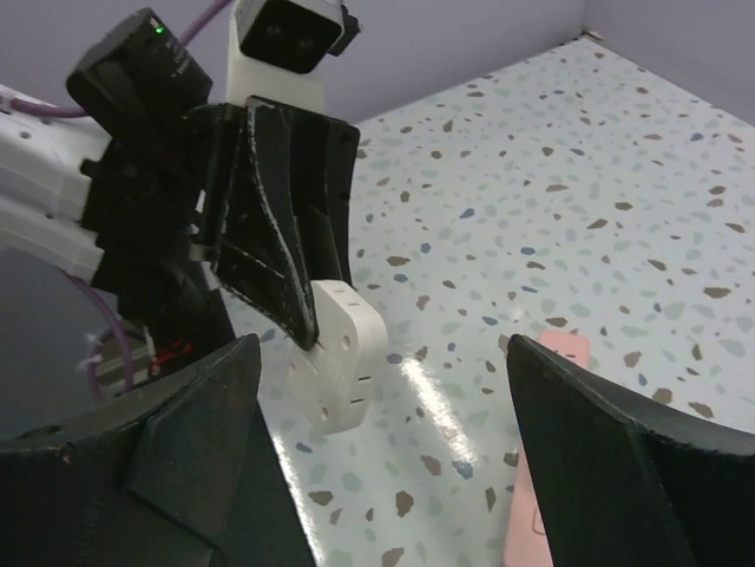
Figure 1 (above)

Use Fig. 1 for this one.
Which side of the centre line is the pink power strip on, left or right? right
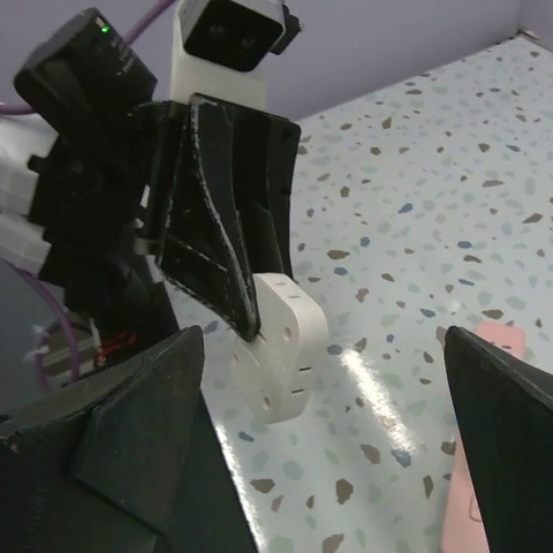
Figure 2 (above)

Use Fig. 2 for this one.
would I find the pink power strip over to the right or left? right
